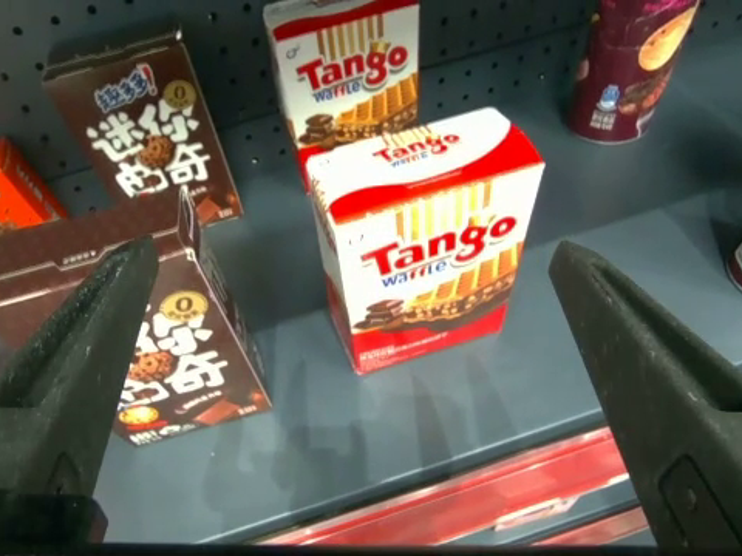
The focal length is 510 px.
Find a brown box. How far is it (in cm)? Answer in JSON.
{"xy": [119, 82], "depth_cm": 31.9}
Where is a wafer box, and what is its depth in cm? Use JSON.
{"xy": [422, 192], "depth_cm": 21.6}
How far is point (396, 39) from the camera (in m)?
0.347
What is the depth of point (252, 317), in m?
0.363
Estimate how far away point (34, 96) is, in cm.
36.1
